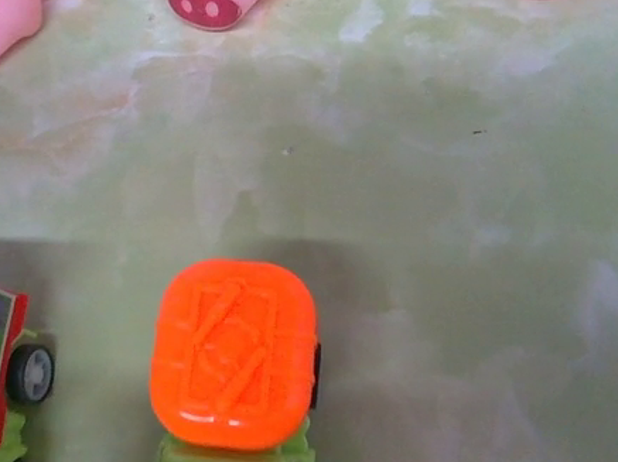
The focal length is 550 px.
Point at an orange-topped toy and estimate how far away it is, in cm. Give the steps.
Position in the image: (236, 346)
Edge pixels: (152, 400), (310, 408)
Apparent size = √((310 - 152)² + (408 - 400)²) = 158 px
Real size ≈ 2.3 cm
Distance = focal length · real size / apparent size = 550 · 2.3 / 158 = 8.0 cm
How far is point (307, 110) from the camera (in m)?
0.131
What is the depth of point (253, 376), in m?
0.080
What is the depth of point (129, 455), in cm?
11.5
